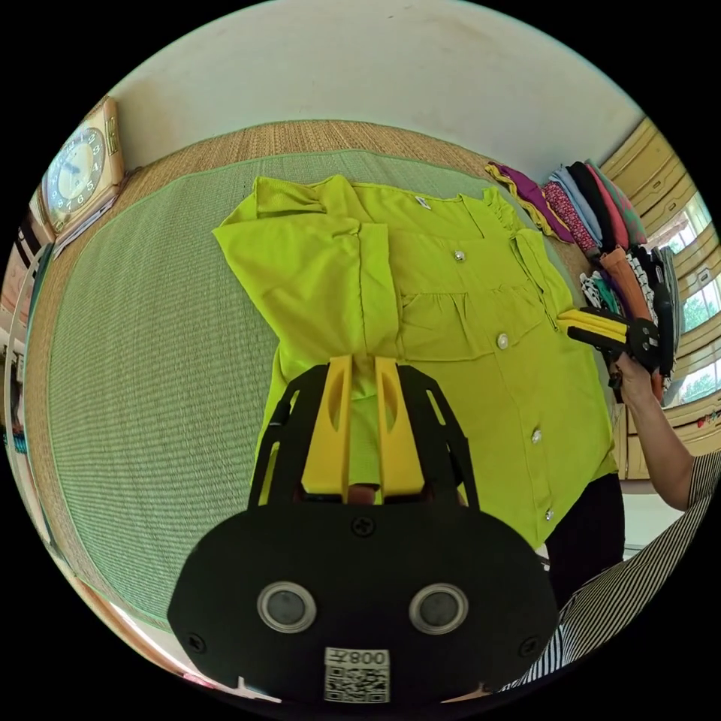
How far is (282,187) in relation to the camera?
225mm

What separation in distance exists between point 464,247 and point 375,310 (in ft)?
0.80

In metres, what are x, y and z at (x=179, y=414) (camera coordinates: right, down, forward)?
(-0.210, 0.054, 0.183)

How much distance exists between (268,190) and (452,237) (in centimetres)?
31.4

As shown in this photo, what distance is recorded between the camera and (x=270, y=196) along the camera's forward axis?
0.22 metres

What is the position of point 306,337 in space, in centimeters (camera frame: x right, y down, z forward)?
(-5.9, -3.0, 21.3)

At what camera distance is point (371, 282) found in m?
0.24

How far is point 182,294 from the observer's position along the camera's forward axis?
0.21 m

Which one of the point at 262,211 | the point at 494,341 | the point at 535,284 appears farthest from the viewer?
the point at 535,284

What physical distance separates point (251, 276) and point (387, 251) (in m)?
0.17

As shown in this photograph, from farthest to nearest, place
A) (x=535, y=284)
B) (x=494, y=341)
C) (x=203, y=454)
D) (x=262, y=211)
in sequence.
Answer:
(x=535, y=284) → (x=494, y=341) → (x=262, y=211) → (x=203, y=454)

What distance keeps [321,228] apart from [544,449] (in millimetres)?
483

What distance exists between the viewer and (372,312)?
0.781 ft

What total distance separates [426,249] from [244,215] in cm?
28.2

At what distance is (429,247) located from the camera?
298 millimetres

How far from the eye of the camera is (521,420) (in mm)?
264

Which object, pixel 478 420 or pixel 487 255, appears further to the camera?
pixel 487 255

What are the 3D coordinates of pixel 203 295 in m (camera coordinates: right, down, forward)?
(-0.207, -0.093, 0.219)

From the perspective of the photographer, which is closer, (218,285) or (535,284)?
(218,285)

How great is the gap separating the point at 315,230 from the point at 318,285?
0.280 ft

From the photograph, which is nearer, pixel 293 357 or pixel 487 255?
pixel 293 357

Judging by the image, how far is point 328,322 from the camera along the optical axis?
22.6 centimetres

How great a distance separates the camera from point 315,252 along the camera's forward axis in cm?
23.7
